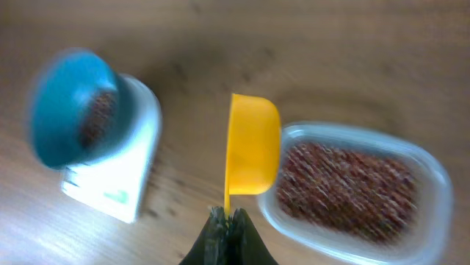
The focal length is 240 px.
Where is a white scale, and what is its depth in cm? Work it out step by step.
Location: (103, 183)
Opposite edges: (94, 207), (149, 90)
Size in the image = √((149 − 94)² + (207 − 90)²) = 129 px
Actual size ≈ 21.4 cm
Distance = focal length × actual size / size in the image = 240 × 21.4 / 129 = 39.8 cm
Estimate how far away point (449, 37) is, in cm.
28.8
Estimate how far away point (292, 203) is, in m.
0.268
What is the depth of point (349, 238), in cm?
24.3
